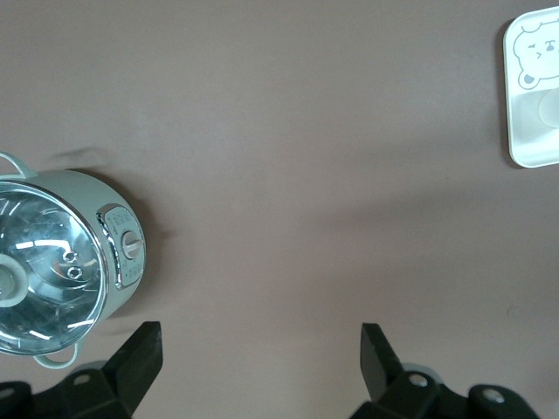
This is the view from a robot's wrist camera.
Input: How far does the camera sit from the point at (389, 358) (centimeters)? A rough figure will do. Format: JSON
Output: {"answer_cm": 12}
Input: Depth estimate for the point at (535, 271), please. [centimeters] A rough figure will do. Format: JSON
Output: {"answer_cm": 56}
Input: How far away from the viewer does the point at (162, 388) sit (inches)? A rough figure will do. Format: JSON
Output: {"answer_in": 24}
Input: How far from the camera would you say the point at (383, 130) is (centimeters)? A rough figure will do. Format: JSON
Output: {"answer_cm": 52}
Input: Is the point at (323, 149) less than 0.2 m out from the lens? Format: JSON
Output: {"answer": false}
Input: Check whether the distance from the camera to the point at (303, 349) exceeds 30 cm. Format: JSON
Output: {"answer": true}
